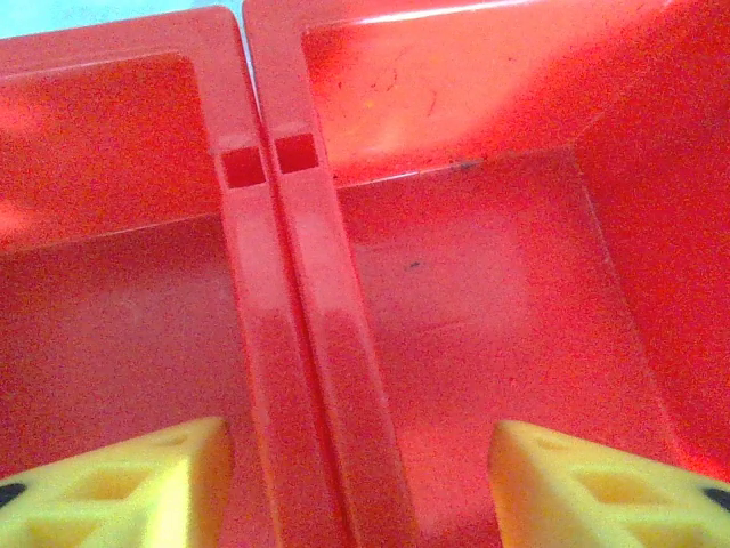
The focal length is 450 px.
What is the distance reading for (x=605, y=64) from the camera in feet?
0.385

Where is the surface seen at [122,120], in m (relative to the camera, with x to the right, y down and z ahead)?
(-0.051, -0.034, 0.096)

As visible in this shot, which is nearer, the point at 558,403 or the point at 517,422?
the point at 517,422

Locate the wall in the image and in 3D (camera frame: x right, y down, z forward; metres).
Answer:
(301, 330), at (-0.009, 0.009, 0.073)

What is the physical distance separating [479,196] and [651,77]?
6.0 cm

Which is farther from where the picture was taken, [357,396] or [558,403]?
[558,403]

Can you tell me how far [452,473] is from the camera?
14.0 cm

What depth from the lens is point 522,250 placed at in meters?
0.157

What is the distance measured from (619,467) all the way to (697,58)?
101 mm

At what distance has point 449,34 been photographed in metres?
0.094

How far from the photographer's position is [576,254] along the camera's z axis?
158mm

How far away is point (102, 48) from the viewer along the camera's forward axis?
0.082 metres

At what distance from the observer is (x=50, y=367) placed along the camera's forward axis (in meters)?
0.141

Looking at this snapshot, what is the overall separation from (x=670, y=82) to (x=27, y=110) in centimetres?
15.2

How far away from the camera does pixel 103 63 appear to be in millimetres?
81

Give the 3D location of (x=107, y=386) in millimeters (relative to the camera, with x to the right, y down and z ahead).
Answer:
(-79, 34, 141)

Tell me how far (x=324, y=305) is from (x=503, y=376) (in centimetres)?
9.6
